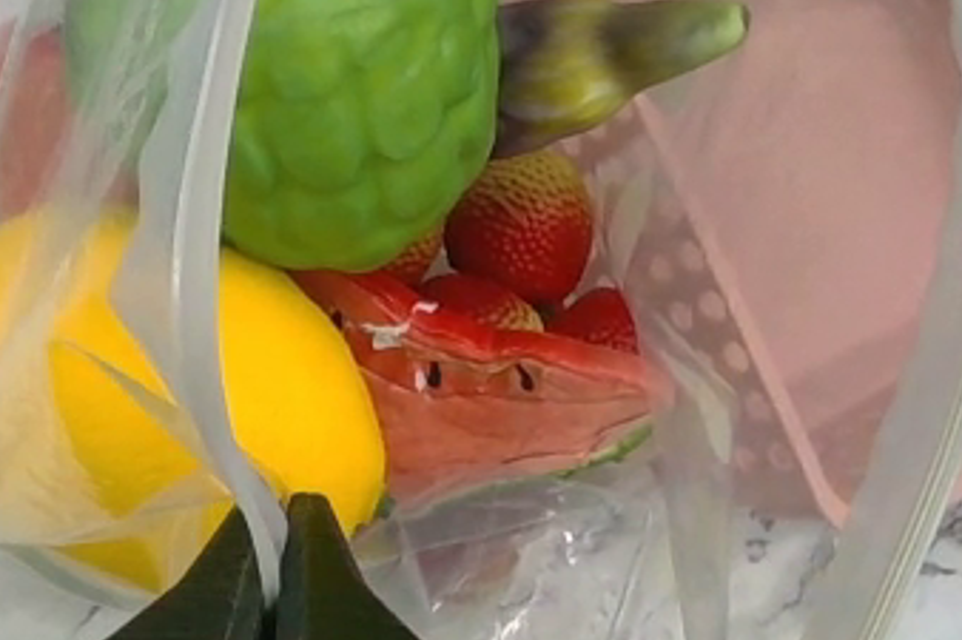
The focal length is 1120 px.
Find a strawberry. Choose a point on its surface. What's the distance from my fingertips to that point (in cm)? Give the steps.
Where the fingertips would meet: at (286, 516), depth: about 14.9 cm
Strawberry: at (519, 231), depth: about 27.3 cm
Forward = object depth - fingertip depth = 27.3 - 14.9 = 12.4 cm
Right of the fingertips: about 5.1 cm
Down from the fingertips: about -5.4 cm
Distance = sqrt(forward^2 + right^2 + down^2) = sqrt(12.4^2 + 5.1^2 + (-5.4)^2) = 14.5 cm
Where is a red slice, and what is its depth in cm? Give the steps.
Pixel: (482, 405)
Opposite edges: (428, 501), (485, 325)
Apparent span = sqrt((485 - 428)^2 + (501 - 325)^2) = 185 px
Actual span: about 3.8 cm
Depth = focal length * actual span / apparent span = 1120 * 3.8 / 185 = 23.0 cm
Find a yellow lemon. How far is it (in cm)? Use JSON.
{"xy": [52, 425], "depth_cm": 17.4}
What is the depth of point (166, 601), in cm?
10.2
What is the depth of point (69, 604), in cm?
30.9
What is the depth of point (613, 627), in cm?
35.5
